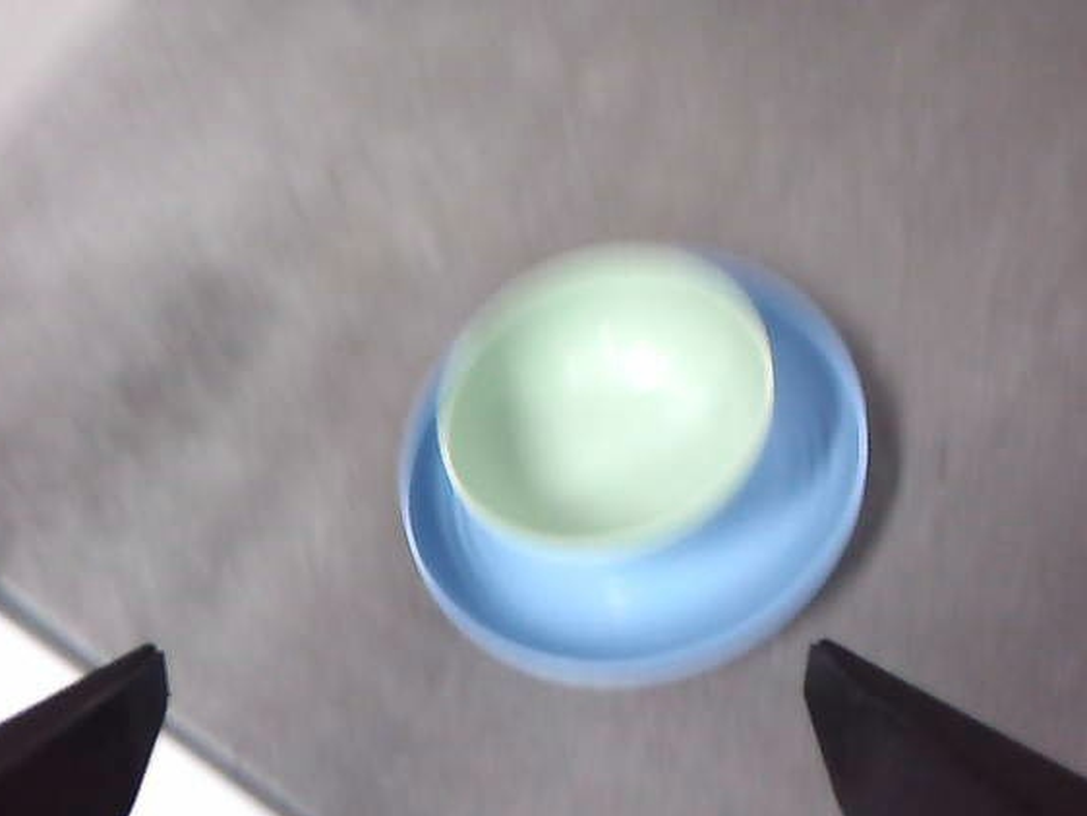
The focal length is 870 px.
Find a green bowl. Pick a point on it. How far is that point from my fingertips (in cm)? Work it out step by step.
Where the fingertips would meet: at (492, 670), depth ≈ 12.3 cm
Green bowl: at (610, 391), depth ≈ 39.9 cm
Ahead = object depth - fingertip depth = 39.9 - 12.3 = 27.6 cm
Right of the fingertips ≈ 5.6 cm
Down from the fingertips ≈ -6.2 cm
Total distance = sqrt(ahead^2 + right^2 + down^2) = sqrt(27.6^2 + 5.6^2 + (-6.2)^2) = 28.8 cm
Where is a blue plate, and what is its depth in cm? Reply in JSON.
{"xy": [670, 613], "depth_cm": 35.5}
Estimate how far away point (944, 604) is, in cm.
32.1
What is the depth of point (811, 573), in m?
0.326
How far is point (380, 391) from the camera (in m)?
0.459
